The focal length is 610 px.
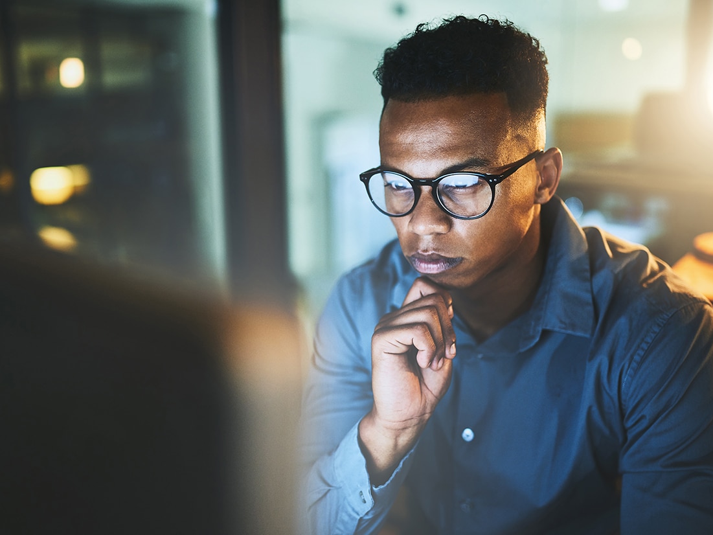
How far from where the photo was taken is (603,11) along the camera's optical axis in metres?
0.76

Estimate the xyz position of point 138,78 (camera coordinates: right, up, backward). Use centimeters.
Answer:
(-131, 113, -362)

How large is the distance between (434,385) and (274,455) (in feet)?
2.87

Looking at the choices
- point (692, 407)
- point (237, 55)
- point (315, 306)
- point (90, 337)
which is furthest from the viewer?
point (90, 337)

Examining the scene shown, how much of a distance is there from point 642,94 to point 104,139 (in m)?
3.25

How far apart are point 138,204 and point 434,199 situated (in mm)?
3339

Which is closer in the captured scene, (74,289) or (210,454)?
(210,454)

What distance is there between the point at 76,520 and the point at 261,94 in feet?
4.97

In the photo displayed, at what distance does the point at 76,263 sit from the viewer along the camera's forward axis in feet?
11.4

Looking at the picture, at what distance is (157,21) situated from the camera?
3.52 meters

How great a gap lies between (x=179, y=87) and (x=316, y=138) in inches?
53.2

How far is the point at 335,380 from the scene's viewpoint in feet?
2.77

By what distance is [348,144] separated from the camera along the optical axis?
3.58 ft

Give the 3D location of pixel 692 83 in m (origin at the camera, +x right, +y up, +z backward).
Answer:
(0.52, 0.28, -0.94)

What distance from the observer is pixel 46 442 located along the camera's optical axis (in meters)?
2.34

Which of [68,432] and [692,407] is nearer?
[692,407]

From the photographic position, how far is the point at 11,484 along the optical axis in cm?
209

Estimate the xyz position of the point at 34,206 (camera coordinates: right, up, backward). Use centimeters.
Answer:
(-189, 36, -354)

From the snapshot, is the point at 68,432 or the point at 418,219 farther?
the point at 68,432

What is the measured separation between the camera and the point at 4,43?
3.28 meters

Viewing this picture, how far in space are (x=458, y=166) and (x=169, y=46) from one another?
3296 mm

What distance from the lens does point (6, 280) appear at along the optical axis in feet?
11.9

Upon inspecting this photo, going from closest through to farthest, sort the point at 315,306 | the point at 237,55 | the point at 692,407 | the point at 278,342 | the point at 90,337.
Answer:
the point at 692,407 → the point at 315,306 → the point at 237,55 → the point at 278,342 → the point at 90,337
